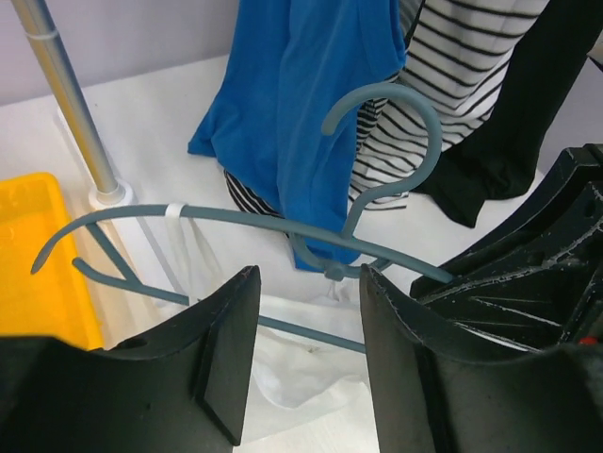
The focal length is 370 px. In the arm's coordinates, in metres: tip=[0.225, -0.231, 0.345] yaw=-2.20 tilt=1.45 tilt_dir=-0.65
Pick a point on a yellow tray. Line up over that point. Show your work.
Yellow tray: at (47, 302)
Spot straight below the gripper: (259, 393)
Gap right in the picture ≈ -0.256 m
Gap up in the picture ≈ 0.092 m
Picture right, in the arm's axes = (cos(yaw), sin(yaw)) = (cos(-2.20), sin(-2.20)) = (-0.589, -0.808)
Picture up, in the arm's axes = (-sin(yaw), cos(yaw)) = (0.808, -0.589)
Move = gap right * picture right + gap up * picture up = -0.256 * (-0.589, -0.808) + 0.092 * (0.808, -0.589) = (0.225, 0.153) m
Target = tip + move = (0.225, -0.231) + (0.225, 0.153) = (0.450, -0.078) m
Length of the move = sqrt(0.225^2 + 0.153^2) = 0.272 m
Already lined up (within 0.02 m)? 0.272 >= 0.02, so no
